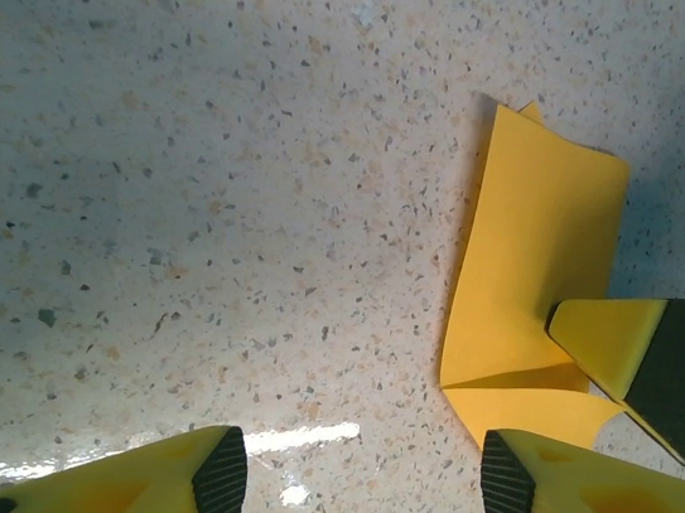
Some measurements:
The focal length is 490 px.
far object the surface at (617, 235) vs the surface at (279, 33): surface at (617, 235)
closer to viewer the surface at (326, 170) vs the surface at (87, 95): surface at (87, 95)
the surface at (110, 72) distance from viewpoint (centimeters): 11.6
the surface at (18, 109) depth estimate (centimeters): 10.8
line length the surface at (424, 383) to the surface at (110, 72) (centimeters): 13.3
